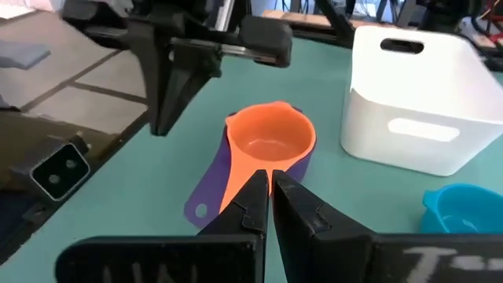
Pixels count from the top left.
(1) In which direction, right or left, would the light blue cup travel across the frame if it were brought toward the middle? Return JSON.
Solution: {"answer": "left"}
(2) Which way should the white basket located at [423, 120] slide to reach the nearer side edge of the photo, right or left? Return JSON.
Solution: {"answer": "right"}
